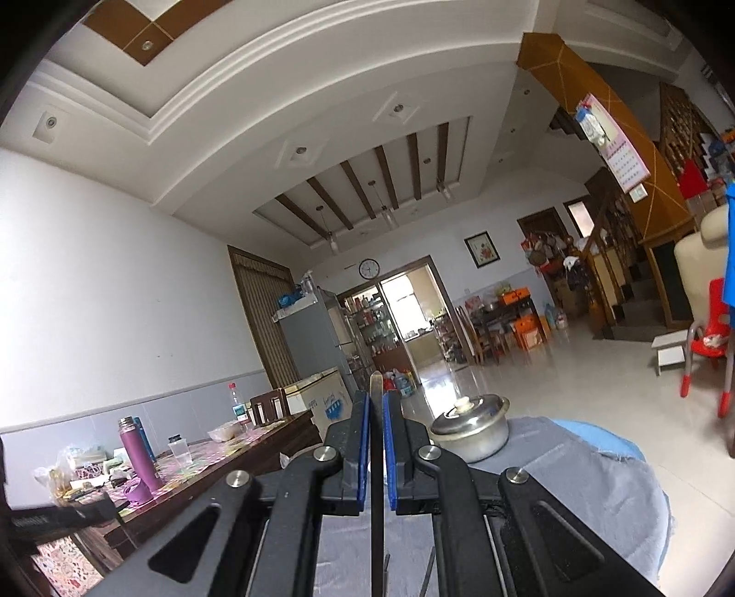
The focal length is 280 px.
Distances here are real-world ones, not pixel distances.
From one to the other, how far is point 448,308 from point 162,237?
4254 mm

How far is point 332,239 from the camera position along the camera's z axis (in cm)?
346.7

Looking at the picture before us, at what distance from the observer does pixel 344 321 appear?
3.861m

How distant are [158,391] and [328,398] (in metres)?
1.395

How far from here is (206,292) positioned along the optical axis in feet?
7.289

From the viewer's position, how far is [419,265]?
4765 millimetres

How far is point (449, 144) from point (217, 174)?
8.548 feet

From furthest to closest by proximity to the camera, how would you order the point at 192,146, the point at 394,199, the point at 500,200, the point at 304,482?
1. the point at 500,200
2. the point at 394,199
3. the point at 192,146
4. the point at 304,482

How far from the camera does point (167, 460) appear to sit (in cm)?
84.4

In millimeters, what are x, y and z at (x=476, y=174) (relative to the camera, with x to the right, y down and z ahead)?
(1597, -2311, 3720)

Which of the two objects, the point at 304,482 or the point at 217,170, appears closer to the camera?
the point at 304,482

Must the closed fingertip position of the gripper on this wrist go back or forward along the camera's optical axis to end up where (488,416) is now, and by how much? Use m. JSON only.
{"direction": "forward", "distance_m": 0.450}

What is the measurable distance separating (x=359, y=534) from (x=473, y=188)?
4948 millimetres

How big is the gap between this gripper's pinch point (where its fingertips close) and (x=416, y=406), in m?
3.556

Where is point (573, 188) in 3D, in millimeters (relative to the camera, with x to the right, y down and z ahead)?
(4060, -2755, 4166)

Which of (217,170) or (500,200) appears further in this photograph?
(500,200)

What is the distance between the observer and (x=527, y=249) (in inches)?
173.61

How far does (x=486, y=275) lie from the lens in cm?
456.8

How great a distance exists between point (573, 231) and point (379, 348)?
4.425 metres

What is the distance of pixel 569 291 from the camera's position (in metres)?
3.862

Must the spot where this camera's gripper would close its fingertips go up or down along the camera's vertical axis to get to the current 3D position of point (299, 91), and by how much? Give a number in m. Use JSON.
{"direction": "up", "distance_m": 1.671}

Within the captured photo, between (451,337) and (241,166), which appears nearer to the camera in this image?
(241,166)

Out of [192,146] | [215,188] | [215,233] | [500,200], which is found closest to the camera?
[192,146]

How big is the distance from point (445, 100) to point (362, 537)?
2.964 m

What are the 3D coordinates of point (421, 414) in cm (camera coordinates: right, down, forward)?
(54.8, 103.2, 306.8)

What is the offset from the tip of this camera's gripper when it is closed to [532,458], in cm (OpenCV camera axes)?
(33.0, 24.2, 34.0)

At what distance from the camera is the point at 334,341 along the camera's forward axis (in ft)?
10.480
